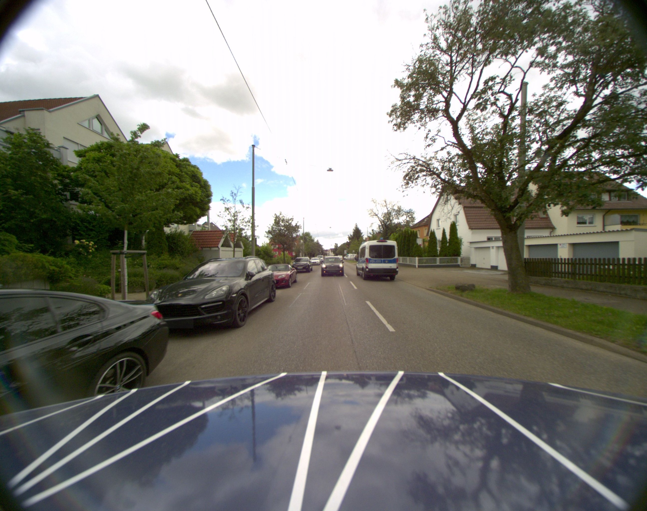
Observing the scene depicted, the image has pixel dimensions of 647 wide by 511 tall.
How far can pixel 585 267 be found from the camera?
8065 millimetres

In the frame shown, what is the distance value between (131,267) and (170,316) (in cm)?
994

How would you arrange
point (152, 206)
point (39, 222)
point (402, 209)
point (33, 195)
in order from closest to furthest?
point (152, 206), point (39, 222), point (33, 195), point (402, 209)

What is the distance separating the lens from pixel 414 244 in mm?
25373

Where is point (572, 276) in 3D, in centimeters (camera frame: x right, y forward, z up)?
(921, 844, -68)

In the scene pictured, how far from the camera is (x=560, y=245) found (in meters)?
14.7

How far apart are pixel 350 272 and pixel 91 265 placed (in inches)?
703

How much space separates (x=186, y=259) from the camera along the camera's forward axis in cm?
1564

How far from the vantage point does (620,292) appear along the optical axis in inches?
277

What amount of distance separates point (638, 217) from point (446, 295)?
34.9 metres

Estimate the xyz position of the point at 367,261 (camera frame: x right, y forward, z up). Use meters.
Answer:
(2.45, 13.15, -0.17)

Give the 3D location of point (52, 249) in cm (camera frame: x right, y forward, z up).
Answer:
(-1256, 1047, 40)

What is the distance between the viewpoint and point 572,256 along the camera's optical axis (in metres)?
14.2

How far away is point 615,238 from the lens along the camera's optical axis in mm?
11844

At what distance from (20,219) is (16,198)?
863 millimetres

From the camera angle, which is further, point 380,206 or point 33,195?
point 380,206

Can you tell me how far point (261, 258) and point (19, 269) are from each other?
102 feet

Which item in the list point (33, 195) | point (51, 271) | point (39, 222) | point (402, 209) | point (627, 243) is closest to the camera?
point (51, 271)

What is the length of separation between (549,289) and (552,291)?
0.53 metres

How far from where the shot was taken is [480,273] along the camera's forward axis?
18.8m

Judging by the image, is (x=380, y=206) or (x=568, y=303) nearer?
(x=568, y=303)

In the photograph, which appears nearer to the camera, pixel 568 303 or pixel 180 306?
pixel 180 306

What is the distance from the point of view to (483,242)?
22.0 m
